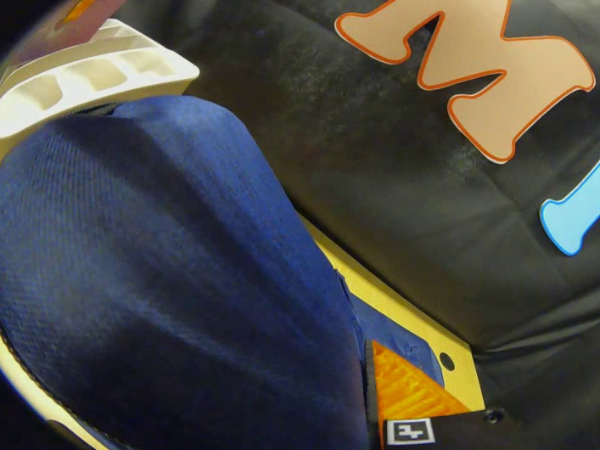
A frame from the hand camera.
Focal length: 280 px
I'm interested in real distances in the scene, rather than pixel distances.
The segment joining the spot at (356, 260) and the spot at (488, 187) has a length of 295 mm.
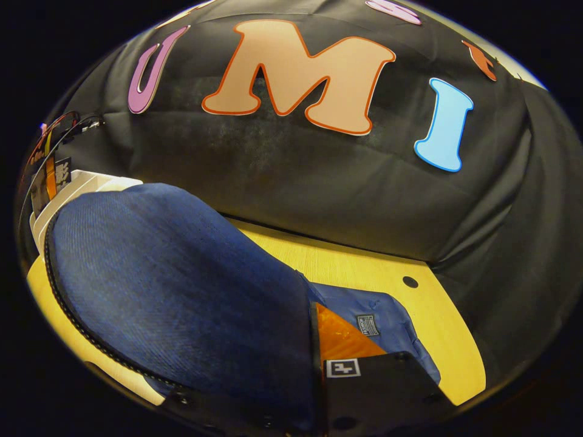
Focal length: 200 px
The segment joining the spot at (324, 331) and the spot at (438, 167) has a length of 504 mm.
